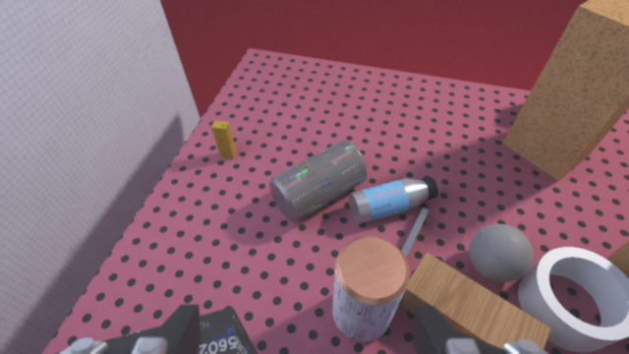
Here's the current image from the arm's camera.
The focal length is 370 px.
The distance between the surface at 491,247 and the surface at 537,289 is 0.061 m.
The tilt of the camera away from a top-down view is 38°.
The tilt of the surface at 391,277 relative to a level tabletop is 0°.
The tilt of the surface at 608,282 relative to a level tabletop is 90°.
